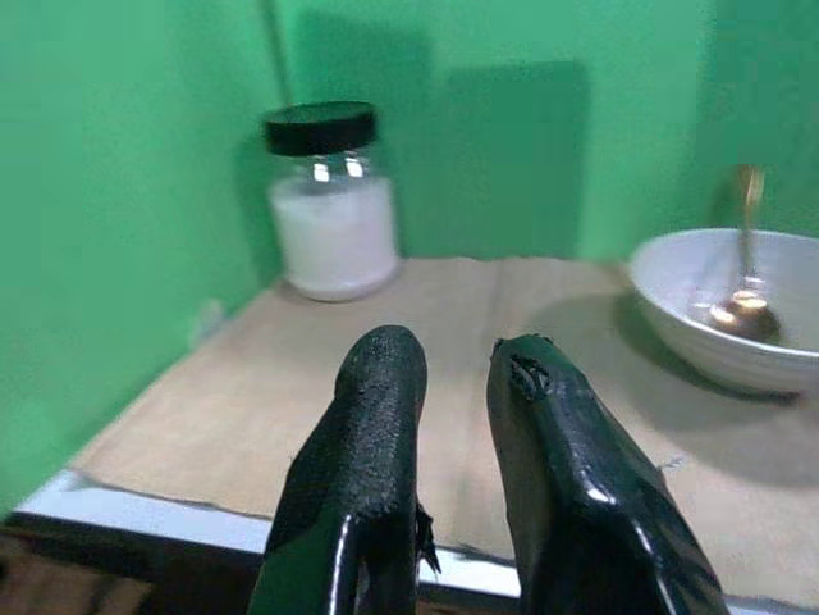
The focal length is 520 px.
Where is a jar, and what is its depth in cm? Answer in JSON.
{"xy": [329, 205], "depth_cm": 43.1}
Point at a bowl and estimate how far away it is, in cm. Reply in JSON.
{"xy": [730, 301], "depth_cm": 37.3}
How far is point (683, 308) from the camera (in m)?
0.374
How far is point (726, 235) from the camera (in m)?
0.376
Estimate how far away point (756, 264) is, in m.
0.368
